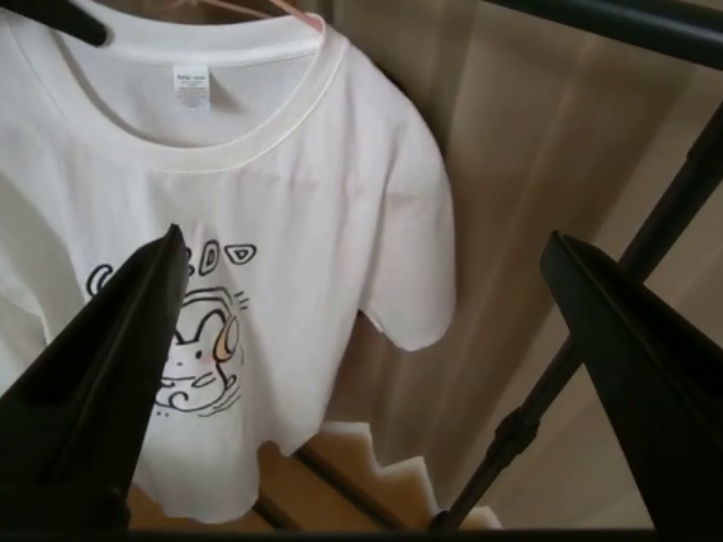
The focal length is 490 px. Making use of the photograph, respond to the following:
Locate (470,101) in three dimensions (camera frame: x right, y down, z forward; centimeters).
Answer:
(11.5, -18.0, 51.8)

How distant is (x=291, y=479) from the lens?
3.923 feet

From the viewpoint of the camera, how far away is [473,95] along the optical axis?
511 millimetres

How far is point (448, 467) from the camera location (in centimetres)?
113.7

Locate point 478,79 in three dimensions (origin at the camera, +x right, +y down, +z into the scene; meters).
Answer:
(0.118, -0.196, 0.498)

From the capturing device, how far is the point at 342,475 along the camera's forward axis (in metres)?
1.213

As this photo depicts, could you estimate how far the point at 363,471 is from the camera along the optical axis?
48.21 inches

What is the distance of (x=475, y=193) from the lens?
589 millimetres

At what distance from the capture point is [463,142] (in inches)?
21.82

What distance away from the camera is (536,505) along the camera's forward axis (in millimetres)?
1036

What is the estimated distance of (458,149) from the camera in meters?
0.564
